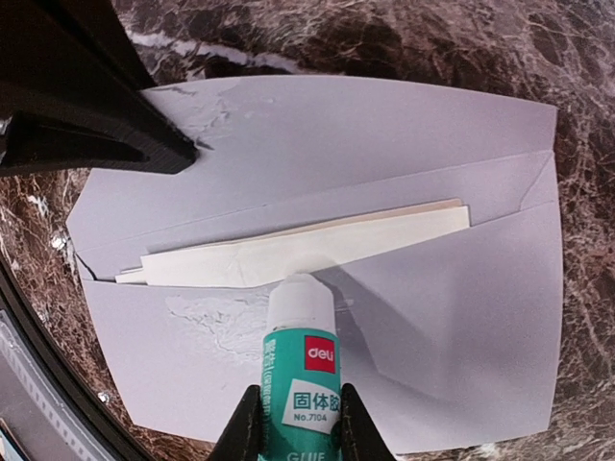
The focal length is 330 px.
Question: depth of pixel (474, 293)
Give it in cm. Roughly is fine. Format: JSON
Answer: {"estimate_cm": 10}

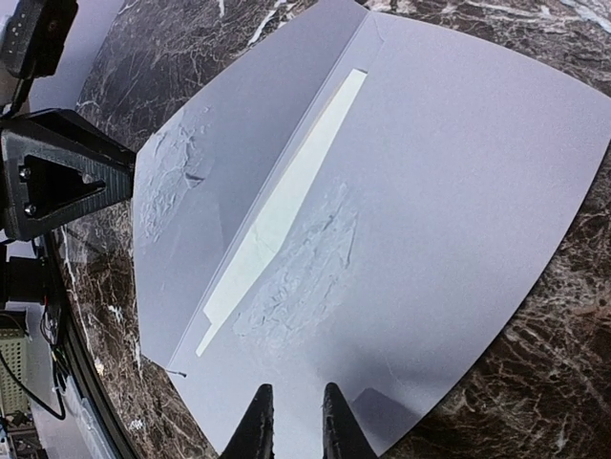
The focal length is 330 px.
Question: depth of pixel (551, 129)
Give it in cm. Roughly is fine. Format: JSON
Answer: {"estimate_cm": 8}

